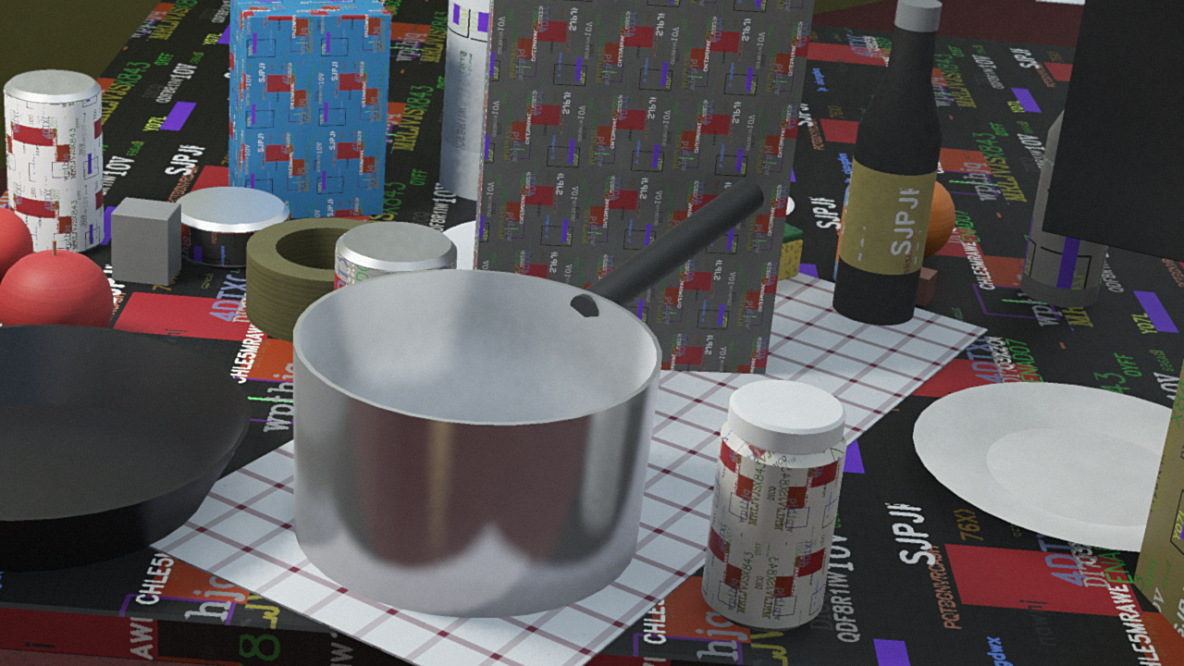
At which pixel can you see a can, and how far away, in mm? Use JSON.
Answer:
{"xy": [55, 158], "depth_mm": 1396}

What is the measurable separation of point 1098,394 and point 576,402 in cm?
37.9

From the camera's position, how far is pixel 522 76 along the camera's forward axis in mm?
1247

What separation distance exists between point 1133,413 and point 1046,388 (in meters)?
0.06

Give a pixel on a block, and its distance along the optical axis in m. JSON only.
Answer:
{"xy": [146, 241], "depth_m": 1.389}

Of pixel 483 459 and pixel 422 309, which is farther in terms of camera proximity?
pixel 422 309

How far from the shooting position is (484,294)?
1177 mm

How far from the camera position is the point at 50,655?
2.36 meters

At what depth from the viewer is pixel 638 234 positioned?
129.8cm

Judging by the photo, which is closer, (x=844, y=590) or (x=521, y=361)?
(x=844, y=590)

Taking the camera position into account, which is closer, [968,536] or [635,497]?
[635,497]

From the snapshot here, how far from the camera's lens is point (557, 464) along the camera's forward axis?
1016mm

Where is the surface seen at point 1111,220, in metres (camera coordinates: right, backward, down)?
(0.365, -1.404, -0.079)

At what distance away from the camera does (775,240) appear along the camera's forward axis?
1307 millimetres

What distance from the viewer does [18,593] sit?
1031mm

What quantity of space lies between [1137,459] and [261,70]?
2.248 feet

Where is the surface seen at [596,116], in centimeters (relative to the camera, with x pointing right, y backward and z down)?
(0.3, -126.2, -13.7)

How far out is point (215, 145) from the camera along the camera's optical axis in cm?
167.5

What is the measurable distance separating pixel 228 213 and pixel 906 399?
502mm
